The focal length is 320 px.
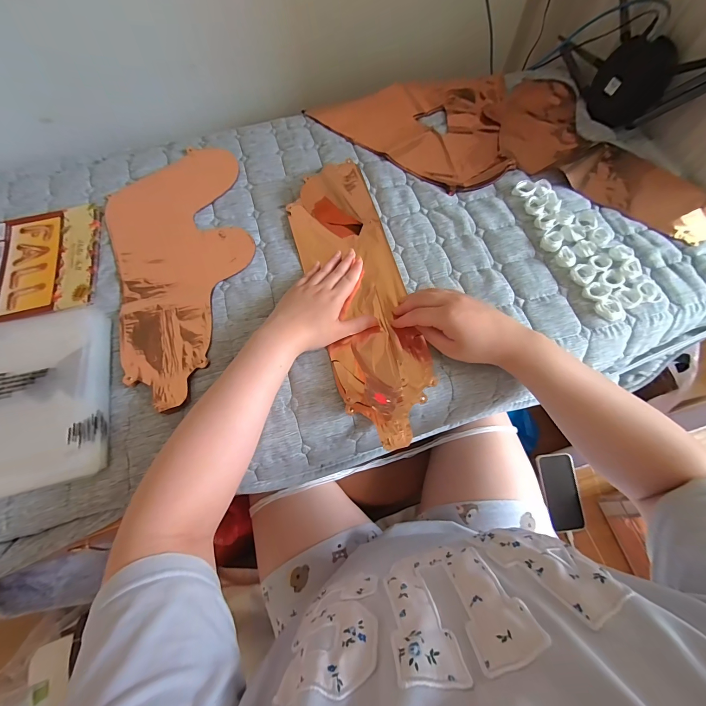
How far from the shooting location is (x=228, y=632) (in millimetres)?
248

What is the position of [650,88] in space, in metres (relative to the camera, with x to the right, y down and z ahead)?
(0.459, -0.409, 0.495)

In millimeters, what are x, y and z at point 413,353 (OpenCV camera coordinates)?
(79, 1, 414)

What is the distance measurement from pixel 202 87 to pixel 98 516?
79.2 centimetres

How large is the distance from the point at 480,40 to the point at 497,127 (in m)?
0.237

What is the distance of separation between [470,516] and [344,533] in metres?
0.206

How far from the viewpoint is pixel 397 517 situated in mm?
627

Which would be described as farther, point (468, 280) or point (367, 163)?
point (367, 163)

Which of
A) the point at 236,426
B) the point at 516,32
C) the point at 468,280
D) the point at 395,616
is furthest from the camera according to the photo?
the point at 516,32

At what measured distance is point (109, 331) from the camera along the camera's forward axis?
0.434m

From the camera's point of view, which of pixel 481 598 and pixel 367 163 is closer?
pixel 481 598

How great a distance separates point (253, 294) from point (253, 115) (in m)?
0.530

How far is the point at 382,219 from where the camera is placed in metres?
0.507

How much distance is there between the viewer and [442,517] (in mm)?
544

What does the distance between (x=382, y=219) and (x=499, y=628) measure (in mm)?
497

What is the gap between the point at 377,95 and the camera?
666 millimetres

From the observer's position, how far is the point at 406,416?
0.385 metres

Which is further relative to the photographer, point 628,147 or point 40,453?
point 628,147

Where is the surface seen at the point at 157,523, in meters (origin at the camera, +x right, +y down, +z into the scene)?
(-0.174, 0.151, 0.284)

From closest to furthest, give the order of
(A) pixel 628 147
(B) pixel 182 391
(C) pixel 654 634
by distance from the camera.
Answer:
1. (C) pixel 654 634
2. (B) pixel 182 391
3. (A) pixel 628 147

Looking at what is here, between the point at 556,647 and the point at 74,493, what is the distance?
463mm

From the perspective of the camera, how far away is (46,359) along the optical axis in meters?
0.397

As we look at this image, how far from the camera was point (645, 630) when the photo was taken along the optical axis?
0.628 feet
